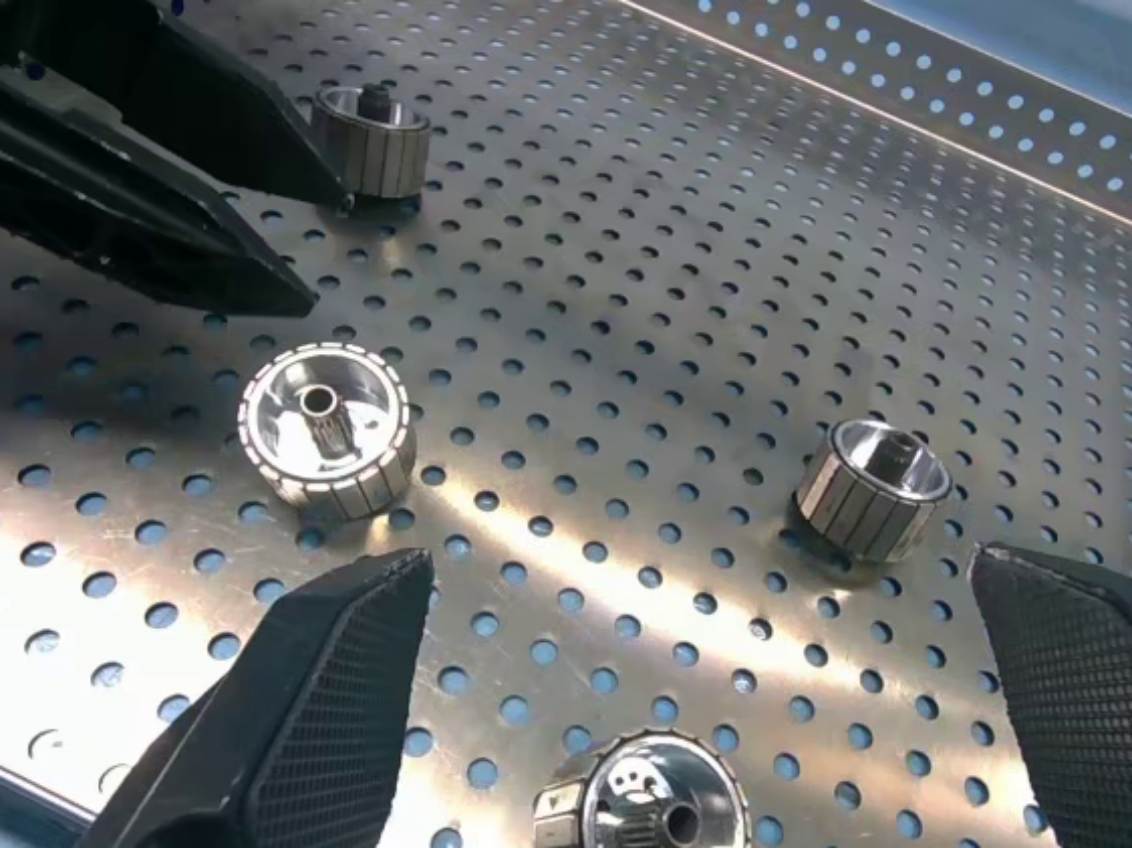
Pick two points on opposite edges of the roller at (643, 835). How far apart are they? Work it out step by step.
Physical span: about 4.0 cm
Endpoints: (534, 835), (750, 835)
Span in pixels = 750 - 534 = 216 px
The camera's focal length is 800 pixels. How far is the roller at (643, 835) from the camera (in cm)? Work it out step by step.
Distance from the camera = focal length * physical span / span in pixels = 800 * 4.0 / 216 = 14.8 cm
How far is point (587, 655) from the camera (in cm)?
18.6
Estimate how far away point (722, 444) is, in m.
0.238
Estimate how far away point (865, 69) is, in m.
0.397
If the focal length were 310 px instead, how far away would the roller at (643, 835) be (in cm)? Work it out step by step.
Distance from the camera = focal length * physical span / span in pixels = 310 * 4.0 / 216 = 5.7 cm
